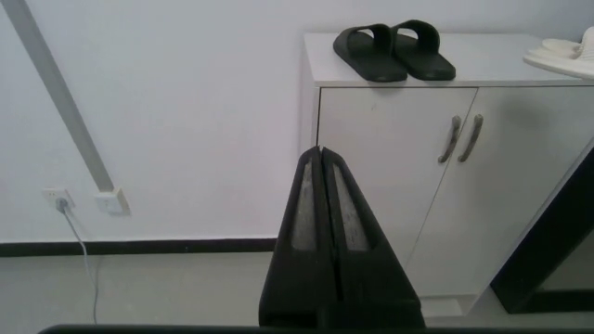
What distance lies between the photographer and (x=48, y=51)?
1.810ft

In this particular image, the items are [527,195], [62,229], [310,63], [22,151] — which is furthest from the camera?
[62,229]

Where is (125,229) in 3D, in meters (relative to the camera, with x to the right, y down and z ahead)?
(-0.461, 0.166, 0.834)

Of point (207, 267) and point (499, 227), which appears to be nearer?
point (499, 227)

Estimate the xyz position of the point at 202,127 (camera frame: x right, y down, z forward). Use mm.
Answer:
(-194, -91, 654)

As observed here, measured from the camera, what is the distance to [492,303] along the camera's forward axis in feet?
2.71

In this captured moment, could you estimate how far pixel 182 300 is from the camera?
2.631 feet

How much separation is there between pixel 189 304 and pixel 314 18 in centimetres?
74.5

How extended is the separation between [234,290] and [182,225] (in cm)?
22.9

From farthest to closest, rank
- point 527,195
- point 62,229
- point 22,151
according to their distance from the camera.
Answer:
point 62,229 → point 22,151 → point 527,195

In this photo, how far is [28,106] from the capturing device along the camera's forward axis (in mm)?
608

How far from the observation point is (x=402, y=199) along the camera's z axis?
49.4 cm

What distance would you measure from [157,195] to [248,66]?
411 millimetres

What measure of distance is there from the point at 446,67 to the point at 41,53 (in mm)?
678

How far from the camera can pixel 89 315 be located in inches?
30.15

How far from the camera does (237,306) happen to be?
79.6 cm

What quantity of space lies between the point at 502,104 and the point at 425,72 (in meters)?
0.13

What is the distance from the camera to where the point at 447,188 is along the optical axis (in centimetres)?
48.5

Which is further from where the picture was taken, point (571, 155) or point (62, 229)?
point (62, 229)

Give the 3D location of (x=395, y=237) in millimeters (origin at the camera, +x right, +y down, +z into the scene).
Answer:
(190, 124, 554)

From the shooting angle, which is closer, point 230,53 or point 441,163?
point 441,163

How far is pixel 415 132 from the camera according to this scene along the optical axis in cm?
41.5

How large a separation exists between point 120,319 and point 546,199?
37.70 inches
